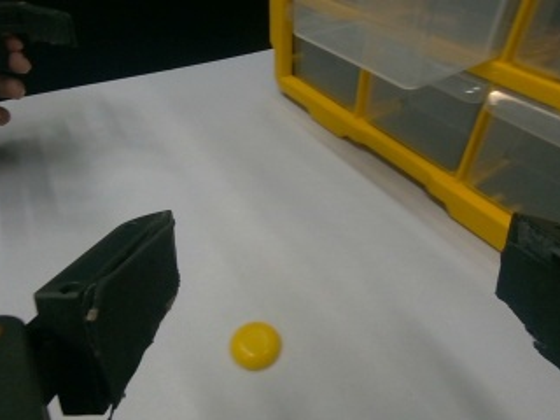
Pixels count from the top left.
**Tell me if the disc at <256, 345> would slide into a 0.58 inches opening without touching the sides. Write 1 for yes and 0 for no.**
0

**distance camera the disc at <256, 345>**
21.4 centimetres

